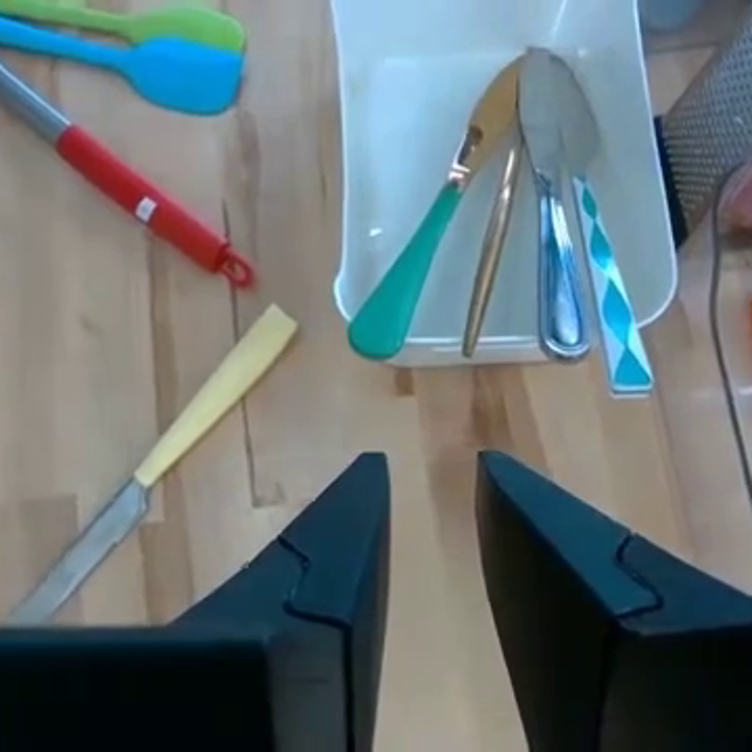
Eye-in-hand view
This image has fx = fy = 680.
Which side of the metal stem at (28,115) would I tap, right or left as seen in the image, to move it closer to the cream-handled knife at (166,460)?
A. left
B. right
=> A
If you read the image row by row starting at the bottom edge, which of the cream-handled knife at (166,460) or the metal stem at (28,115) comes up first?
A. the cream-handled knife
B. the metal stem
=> A
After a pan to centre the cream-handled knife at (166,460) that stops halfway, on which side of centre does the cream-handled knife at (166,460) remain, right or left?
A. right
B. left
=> B
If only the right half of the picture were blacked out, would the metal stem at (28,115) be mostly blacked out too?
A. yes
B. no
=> B
